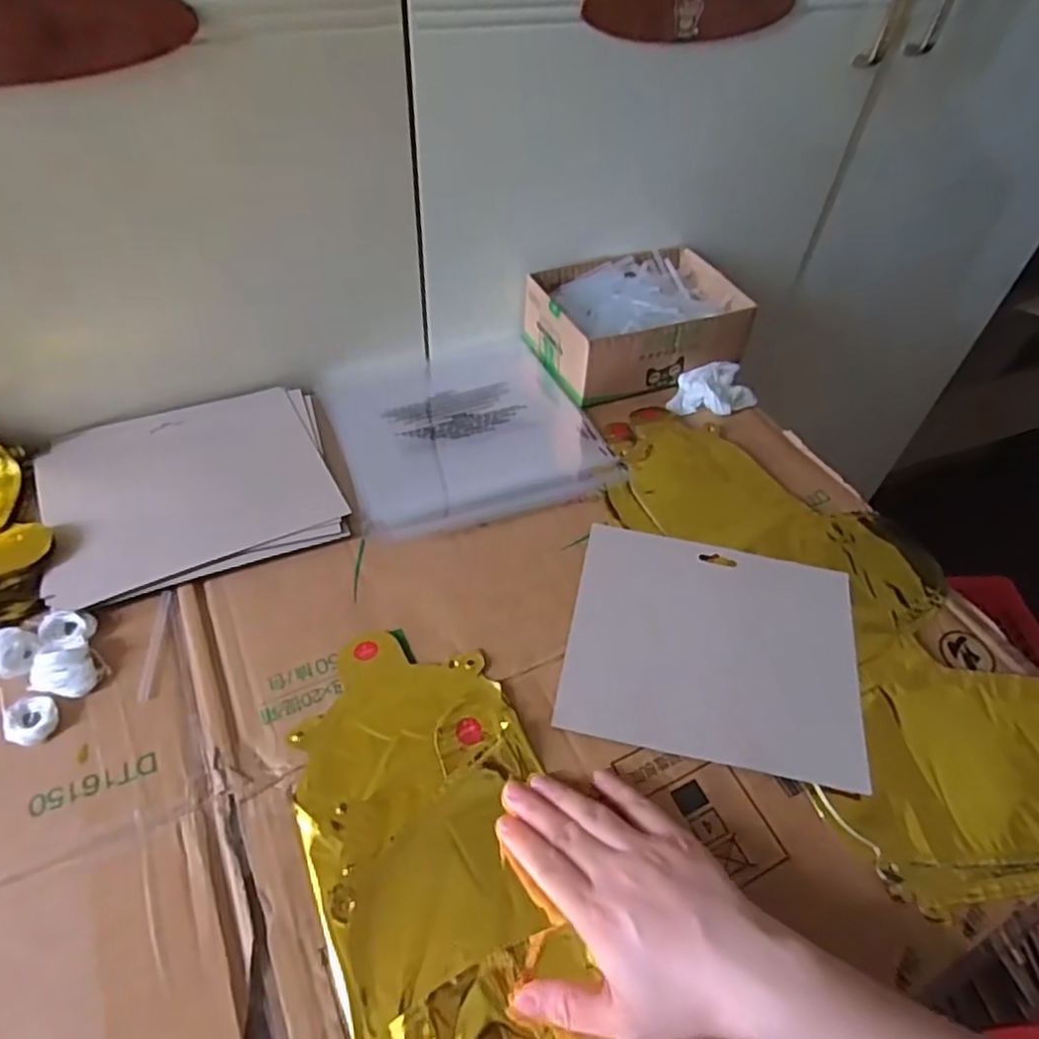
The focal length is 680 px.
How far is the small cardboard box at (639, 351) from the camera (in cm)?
66.3
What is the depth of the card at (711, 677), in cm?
46.0
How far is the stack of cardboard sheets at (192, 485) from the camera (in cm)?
51.2
